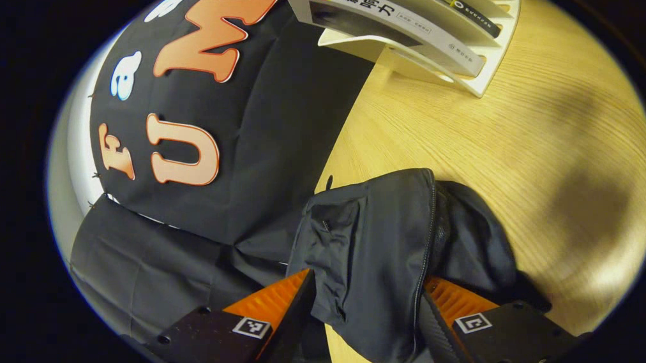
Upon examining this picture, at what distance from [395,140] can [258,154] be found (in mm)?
530

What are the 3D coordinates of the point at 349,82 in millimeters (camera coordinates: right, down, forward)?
(76, -372, 597)

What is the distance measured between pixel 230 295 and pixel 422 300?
0.981m

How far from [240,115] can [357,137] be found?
1.298 ft

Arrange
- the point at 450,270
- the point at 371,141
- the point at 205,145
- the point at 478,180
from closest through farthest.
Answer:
the point at 450,270 < the point at 478,180 < the point at 371,141 < the point at 205,145

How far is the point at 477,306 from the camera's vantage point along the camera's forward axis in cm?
6.4

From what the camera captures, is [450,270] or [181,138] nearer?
[450,270]

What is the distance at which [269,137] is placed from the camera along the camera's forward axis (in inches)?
26.92

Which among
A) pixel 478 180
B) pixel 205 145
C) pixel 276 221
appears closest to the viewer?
pixel 478 180

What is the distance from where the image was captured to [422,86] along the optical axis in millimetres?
290

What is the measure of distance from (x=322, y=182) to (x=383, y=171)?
1.450ft

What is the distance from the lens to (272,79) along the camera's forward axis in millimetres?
543

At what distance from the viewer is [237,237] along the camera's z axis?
3.245 ft

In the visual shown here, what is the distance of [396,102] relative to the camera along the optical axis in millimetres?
365

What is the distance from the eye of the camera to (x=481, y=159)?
0.543 feet

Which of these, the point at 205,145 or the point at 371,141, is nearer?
the point at 371,141

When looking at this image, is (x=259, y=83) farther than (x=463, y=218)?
Yes

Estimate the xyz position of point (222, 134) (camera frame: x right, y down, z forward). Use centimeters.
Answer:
(-35.9, -18.9, 64.3)

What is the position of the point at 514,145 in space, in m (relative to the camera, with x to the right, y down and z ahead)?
(0.179, -0.044, 0.128)

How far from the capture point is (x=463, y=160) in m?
0.190

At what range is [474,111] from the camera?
18.1 cm

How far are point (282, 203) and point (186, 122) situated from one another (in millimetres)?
559

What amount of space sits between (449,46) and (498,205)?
19.5 cm
